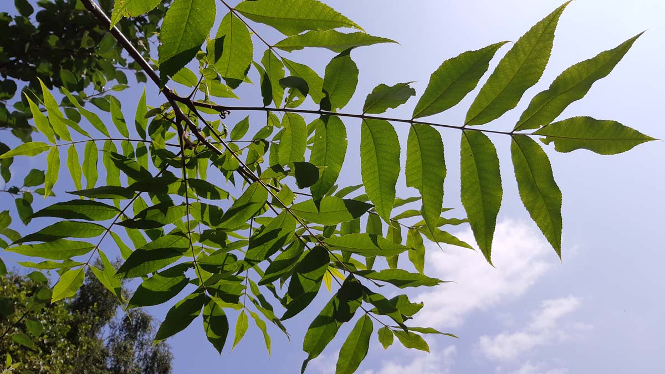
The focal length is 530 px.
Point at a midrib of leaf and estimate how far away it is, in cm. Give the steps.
Location: (516, 72)
Edge pixels: (465, 124), (557, 16)
Span in the image = √((557 − 465)² + (124 − 16)²) = 142 px
Actual span ≈ 9.3 cm
Distance = focal length × actual span ÷ span in the image = 530 × 9.3 ÷ 142 = 34.7 cm
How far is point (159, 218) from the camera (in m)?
0.440
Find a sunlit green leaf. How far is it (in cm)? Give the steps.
Location: (571, 87)
Edge pixels: (515, 128), (642, 32)
Span in the image = √((642 − 515)² + (128 − 32)²) = 159 px
Actual span ≈ 10.9 cm
Distance = focal length × actual span ÷ span in the image = 530 × 10.9 ÷ 159 = 36.3 cm
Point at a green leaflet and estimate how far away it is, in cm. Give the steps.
Location: (480, 187)
Edge pixels: (476, 131), (488, 261)
Span in the image = √((488 − 476)² + (261 − 131)²) = 131 px
Actual span ≈ 9.1 cm
Distance = focal length × actual span ÷ span in the image = 530 × 9.1 ÷ 131 = 36.8 cm
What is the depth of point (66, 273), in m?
0.485
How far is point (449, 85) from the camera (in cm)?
37.6
